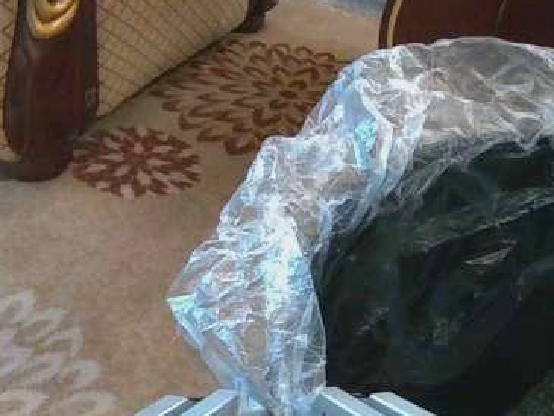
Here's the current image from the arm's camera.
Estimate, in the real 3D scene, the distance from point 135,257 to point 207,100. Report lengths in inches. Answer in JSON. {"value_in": 19.8}
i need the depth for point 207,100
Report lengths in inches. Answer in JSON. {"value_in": 48.0}
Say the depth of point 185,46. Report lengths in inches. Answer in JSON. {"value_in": 48.0}
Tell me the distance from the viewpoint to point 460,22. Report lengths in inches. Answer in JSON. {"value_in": 27.3}
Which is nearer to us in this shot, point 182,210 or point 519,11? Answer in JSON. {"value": "point 519,11"}
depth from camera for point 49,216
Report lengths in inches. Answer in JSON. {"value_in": 33.2}
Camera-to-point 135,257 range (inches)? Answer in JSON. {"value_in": 31.8}
